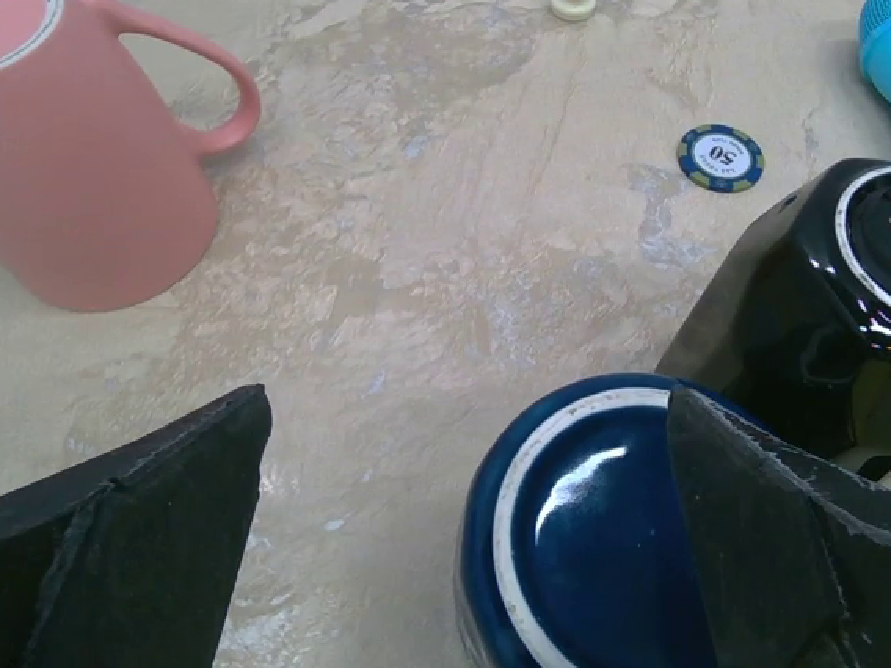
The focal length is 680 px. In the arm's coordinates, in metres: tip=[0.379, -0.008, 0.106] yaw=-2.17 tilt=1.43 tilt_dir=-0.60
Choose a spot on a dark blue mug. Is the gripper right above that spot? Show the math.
Dark blue mug: pixel (578, 590)
Spot straight below the gripper: (478, 523)
Gap right in the picture ≈ 0.023 m
Gap up in the picture ≈ -0.036 m
Picture right, in the arm's axes = (cos(yaw), sin(yaw)) = (cos(-2.17), sin(-2.17)) = (-0.564, -0.826)
Picture up, in the arm's axes = (-sin(yaw), cos(yaw)) = (0.826, -0.564)
Move = gap right · picture right + gap up · picture up = 0.023 · (-0.564, -0.826) + (-0.036) · (0.826, -0.564) = (-0.043, 0.001) m
New position = tip + move = (0.379, -0.008) + (-0.043, 0.001) = (0.336, -0.007) m
Length of the move = √((-0.043)² + 0.001²) = 0.043 m
Lined up (within 0.02 m)? 0.043 ≥ 0.02, so no
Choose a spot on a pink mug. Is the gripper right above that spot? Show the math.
Pink mug: pixel (41, 141)
Spot straight below the gripper: (478, 523)
Gap right in the picture ≈ -0.132 m
Gap up in the picture ≈ 0.090 m
Picture right, in the arm's axes = (cos(yaw), sin(yaw)) = (cos(-2.17), sin(-2.17)) = (-0.564, -0.826)
Picture up, in the arm's axes = (-sin(yaw), cos(yaw)) = (0.826, -0.564)
Move = gap right · picture right + gap up · picture up = -0.132 · (-0.564, -0.826) + 0.090 · (0.826, -0.564) = (0.149, 0.058) m
New position = tip + move = (0.379, -0.008) + (0.149, 0.058) = (0.528, 0.050) m
Length of the move = √(0.149² + 0.058²) = 0.160 m
Lined up (within 0.02 m)? 0.160 ≥ 0.02, so no
